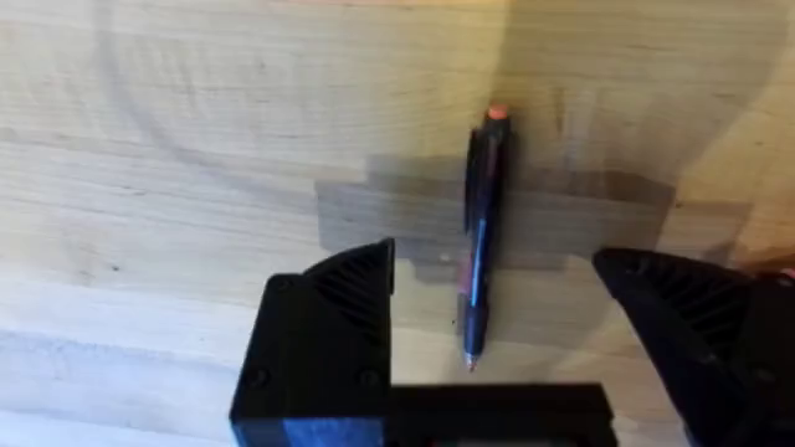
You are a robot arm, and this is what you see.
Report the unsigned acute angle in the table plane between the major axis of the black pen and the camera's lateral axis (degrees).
89
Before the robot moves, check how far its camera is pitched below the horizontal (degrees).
58
